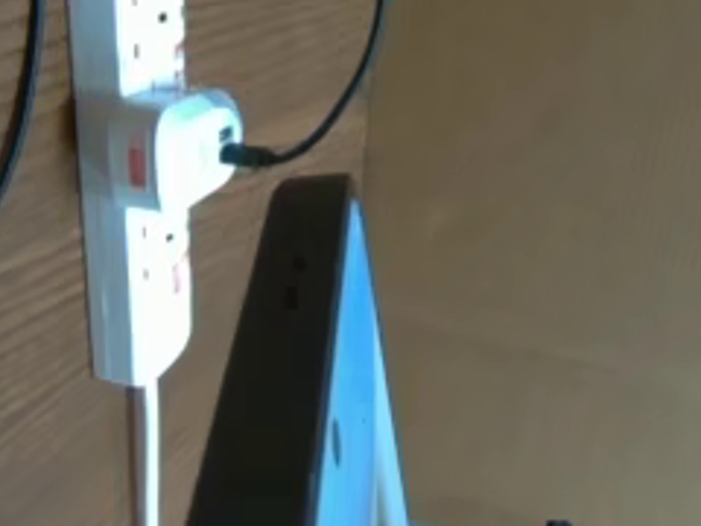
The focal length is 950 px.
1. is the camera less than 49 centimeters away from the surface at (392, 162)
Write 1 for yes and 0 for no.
0
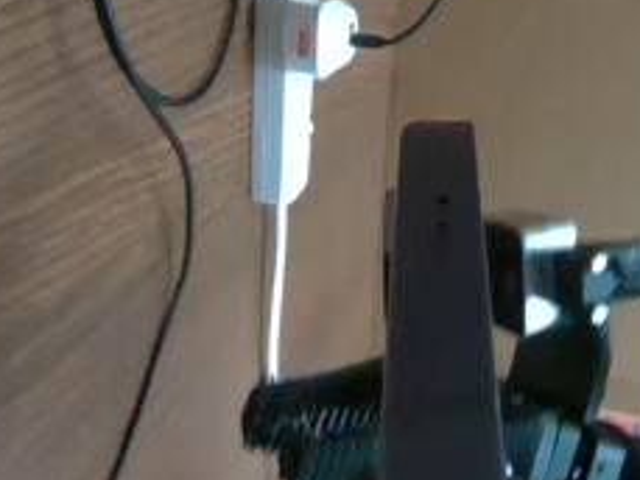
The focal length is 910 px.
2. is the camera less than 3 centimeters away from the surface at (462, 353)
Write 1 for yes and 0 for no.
0
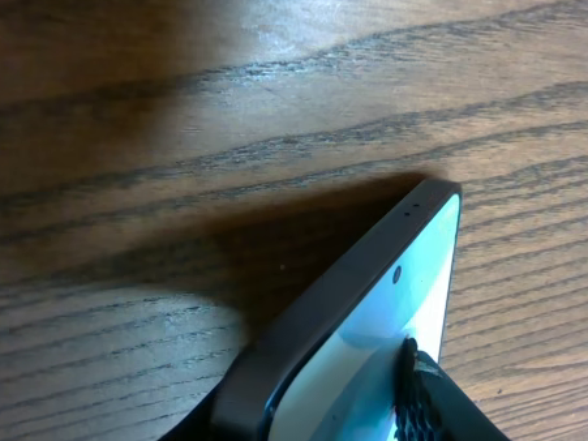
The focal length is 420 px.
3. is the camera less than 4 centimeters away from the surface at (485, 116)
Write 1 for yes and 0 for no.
0
